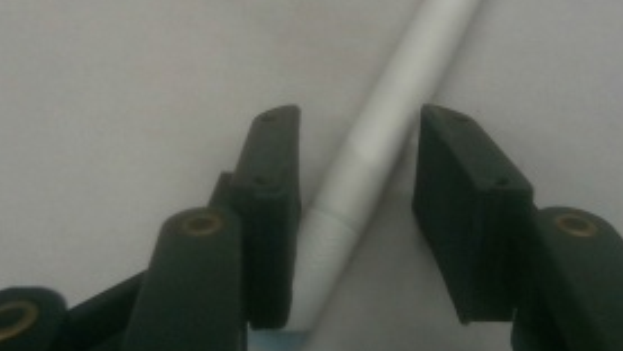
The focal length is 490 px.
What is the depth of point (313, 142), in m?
0.116
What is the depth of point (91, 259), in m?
0.108
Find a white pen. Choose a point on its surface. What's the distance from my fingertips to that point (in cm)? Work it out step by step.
Where the fingertips would meet: pixel (352, 148), depth ≈ 11.2 cm
White pen: pixel (340, 212), depth ≈ 10.9 cm
Ahead = object depth − fingertip depth = 10.9 − 11.2 = -0.3 cm
Right of the fingertips ≈ -0.3 cm
Down from the fingertips ≈ 1.4 cm
Total distance = √(ahead² + right² + down²) = √((-0.3)² + (-0.3)² + 1.4²) = 1.5 cm
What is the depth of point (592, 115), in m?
0.117
